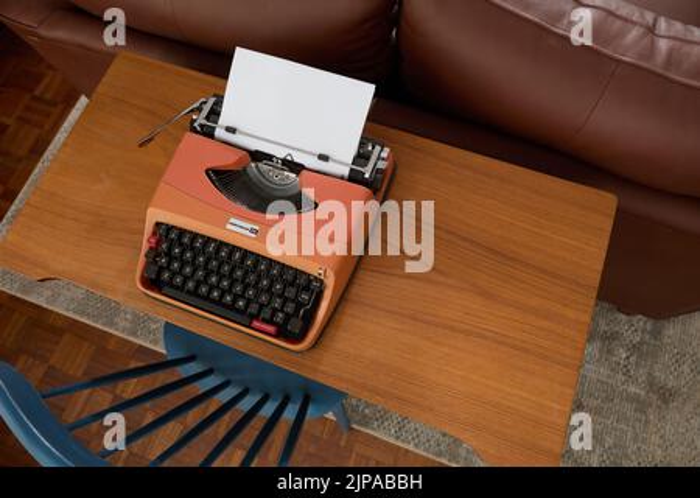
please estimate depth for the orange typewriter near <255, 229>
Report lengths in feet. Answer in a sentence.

The image puts the orange typewriter near <255, 229> at a depth of 4.5 feet.

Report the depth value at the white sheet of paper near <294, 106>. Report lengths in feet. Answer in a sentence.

From the viewpoint of this photo, the white sheet of paper near <294, 106> is 4.4 feet away.

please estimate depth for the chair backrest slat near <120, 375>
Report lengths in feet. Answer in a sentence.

The image puts the chair backrest slat near <120, 375> at a depth of 4.8 feet.

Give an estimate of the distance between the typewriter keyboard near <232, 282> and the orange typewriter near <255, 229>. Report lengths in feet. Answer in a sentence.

The distance of the typewriter keyboard near <232, 282> from the orange typewriter near <255, 229> is about 0.3 feet.

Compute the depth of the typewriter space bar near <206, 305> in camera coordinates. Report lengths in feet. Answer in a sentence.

The estimated depth of the typewriter space bar near <206, 305> from the camera is 4.5 feet.

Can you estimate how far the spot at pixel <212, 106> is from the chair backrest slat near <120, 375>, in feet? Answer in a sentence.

Measured point to point, the chair backrest slat near <120, 375> and the spot at pixel <212, 106> are 1.4 feet apart.

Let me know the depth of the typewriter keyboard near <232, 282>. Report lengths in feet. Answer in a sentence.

The typewriter keyboard near <232, 282> has a depth from the camera of 4.6 feet.

